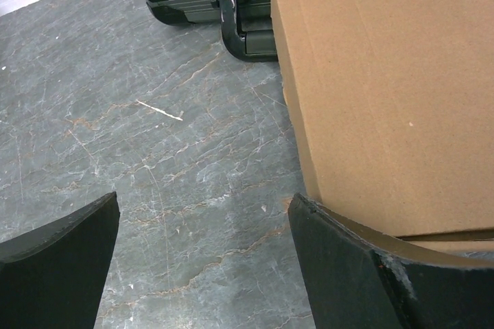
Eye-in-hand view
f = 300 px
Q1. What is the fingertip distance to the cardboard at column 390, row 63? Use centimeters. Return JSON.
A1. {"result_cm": 12.3}

